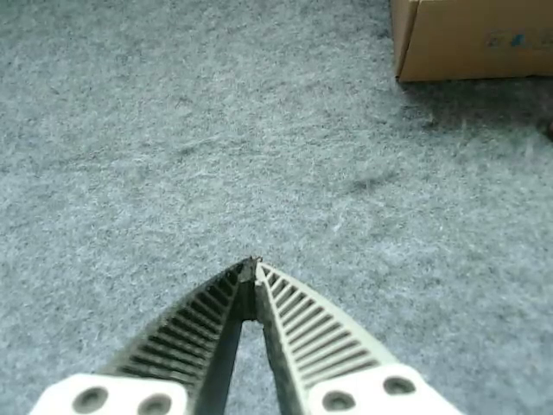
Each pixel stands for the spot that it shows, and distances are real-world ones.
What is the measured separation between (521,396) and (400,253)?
6.8cm

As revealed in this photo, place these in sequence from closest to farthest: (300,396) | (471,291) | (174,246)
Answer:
1. (300,396)
2. (471,291)
3. (174,246)

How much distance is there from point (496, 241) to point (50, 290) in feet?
0.678

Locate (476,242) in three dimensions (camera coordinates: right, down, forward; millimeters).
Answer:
(86, 15, 169)

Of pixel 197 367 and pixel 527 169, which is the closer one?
pixel 197 367

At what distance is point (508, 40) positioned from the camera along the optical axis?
0.560 feet

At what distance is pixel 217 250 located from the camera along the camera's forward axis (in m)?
0.185

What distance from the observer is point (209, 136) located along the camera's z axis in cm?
20.9

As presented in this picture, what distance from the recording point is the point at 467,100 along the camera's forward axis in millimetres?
194

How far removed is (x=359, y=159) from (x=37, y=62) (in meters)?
0.212

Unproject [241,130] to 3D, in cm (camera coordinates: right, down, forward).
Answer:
(-1.9, -4.1, 20.7)

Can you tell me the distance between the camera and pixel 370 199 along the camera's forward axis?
7.19 inches

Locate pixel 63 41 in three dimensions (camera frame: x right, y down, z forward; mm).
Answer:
(-137, -106, 251)

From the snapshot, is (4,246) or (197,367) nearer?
(197,367)

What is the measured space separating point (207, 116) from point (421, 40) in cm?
11.2

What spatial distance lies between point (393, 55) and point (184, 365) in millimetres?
190

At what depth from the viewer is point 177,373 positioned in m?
0.083

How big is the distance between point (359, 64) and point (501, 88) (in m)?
0.071

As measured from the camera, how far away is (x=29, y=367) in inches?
6.99

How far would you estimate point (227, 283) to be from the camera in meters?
0.115

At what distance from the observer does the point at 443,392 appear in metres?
0.150

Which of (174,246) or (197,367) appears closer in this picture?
(197,367)

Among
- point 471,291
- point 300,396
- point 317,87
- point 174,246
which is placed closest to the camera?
point 300,396
